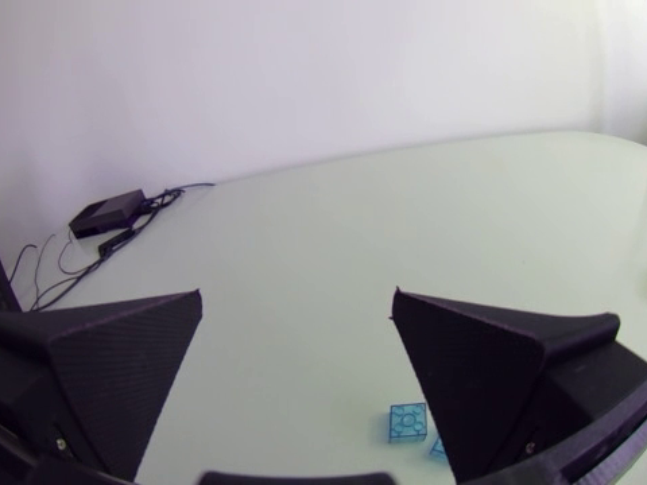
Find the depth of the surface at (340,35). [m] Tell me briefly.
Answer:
The distance between the lens and the surface at (340,35) is 0.567 metres.
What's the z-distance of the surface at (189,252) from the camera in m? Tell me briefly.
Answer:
From where the picture was taken, the surface at (189,252) is about 0.520 metres away.
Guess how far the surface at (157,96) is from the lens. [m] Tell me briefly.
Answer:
The surface at (157,96) appears at a camera distance of 0.622 metres.
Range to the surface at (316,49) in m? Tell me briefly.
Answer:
The distance between the lens and the surface at (316,49) is 0.585 metres.
